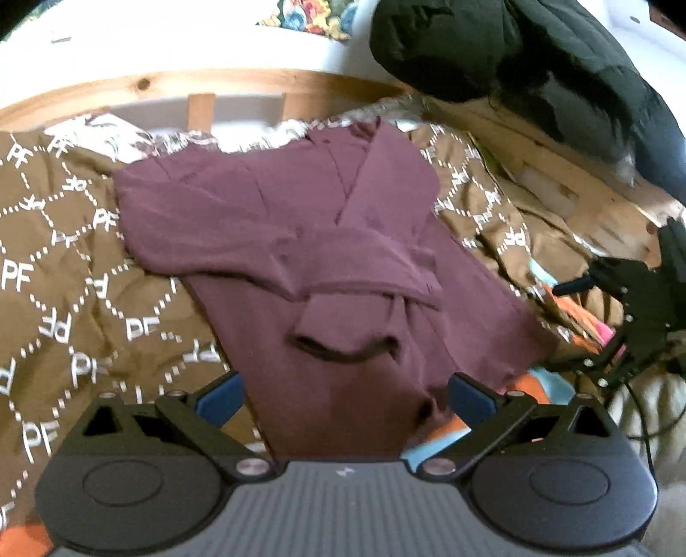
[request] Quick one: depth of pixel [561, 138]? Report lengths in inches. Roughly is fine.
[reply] 17 inches
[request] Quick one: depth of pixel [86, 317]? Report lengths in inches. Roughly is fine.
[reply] 8 inches
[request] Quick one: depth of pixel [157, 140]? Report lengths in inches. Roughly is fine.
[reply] 16 inches
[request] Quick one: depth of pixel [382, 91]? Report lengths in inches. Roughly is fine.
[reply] 25 inches
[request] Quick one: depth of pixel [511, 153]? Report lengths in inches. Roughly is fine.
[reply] 22 inches
